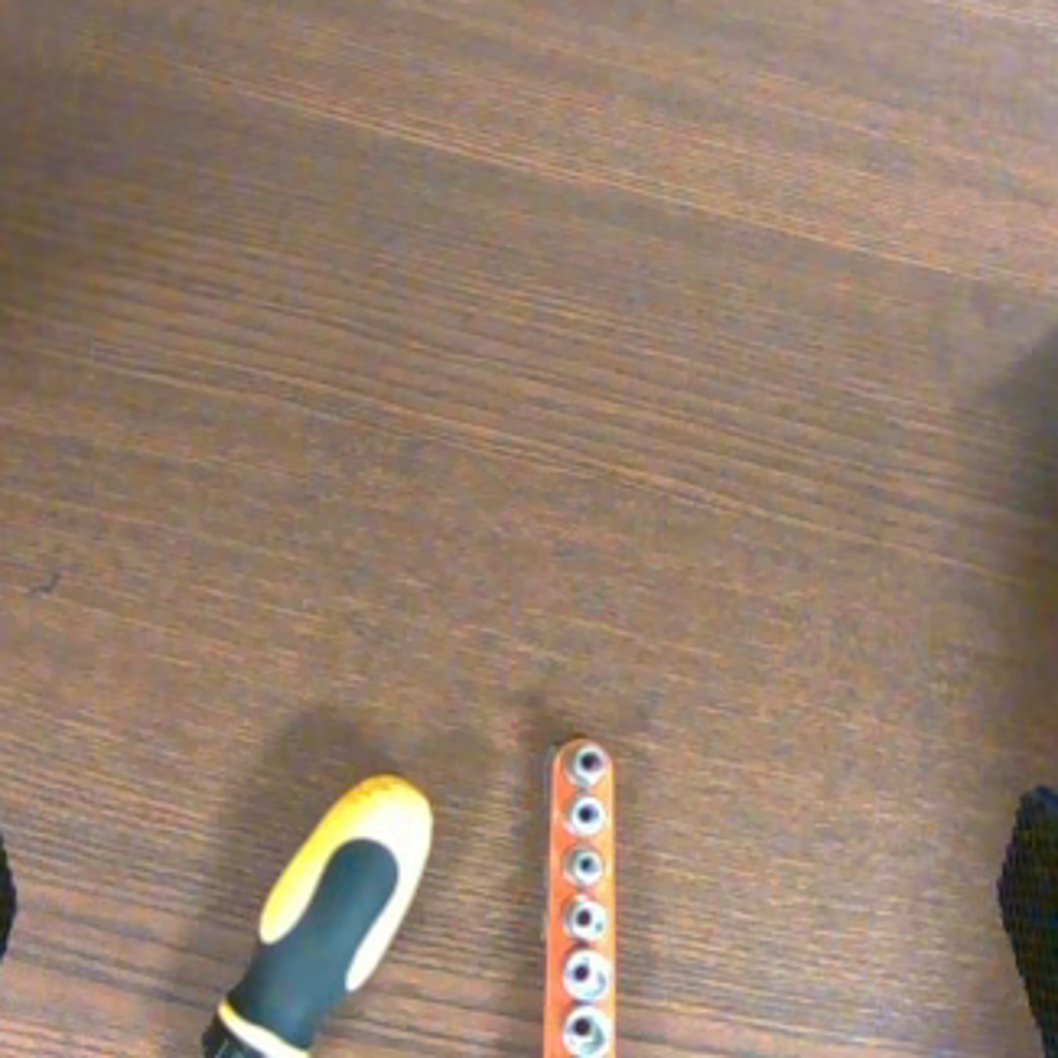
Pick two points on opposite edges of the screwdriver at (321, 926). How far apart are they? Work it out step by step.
Real span ≈ 3.0 cm
Endpoints: (267, 899), (380, 956)
Span in the image = sqrt((380 - 267)^2 + (956 - 899)^2) = 127 px
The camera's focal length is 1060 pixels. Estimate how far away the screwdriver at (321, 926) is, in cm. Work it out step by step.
Depth = focal length * real span / span in the image = 1060 * 3.0 / 127 = 25.0 cm
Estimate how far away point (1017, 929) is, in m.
0.095
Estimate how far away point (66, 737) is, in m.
0.281
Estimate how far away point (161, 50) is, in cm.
36.6
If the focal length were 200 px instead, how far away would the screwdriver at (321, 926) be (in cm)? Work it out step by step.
Depth = focal length * real span / span in the image = 200 * 3.0 / 127 = 4.7 cm
